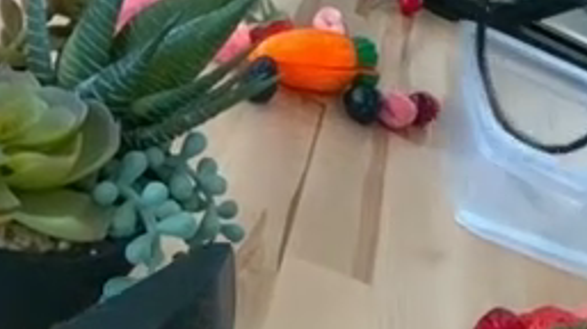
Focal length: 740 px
What's the distance to pixel (517, 321) from the camera position? Report lengths in m. No need to be exact. Use a full sentence. Relative to the camera, pixel (517, 321) sits at a depth of 0.33 m.
How far back from the lens is pixel (172, 316)? Report lengths in m. No need to be exact. Use a full sentence. The z-distance from the camera to pixel (172, 316) is 0.08 m.
pixel (140, 135) vs pixel (231, 179), which is further away
Use a full sentence. In this photo, of pixel (140, 135) and pixel (231, 179), the more distant one is pixel (231, 179).
When you look at this picture and think about how far things are from the camera, which would you say is nearer, pixel (362, 49) or pixel (350, 284)? Use a full sentence. Checking pixel (362, 49) against pixel (350, 284), the one with less depth is pixel (350, 284).
Pixel (362, 49) from pixel (350, 284), distance? Report lengths in m. No need to be exact. Use a full sentence. As the crow flies, pixel (362, 49) to pixel (350, 284) is 0.19 m.
Along the viewing direction, how far away is pixel (199, 266)? Report lengths in m. No need to be exact. Use a full sentence. The range from the camera to pixel (199, 266) is 0.10 m.
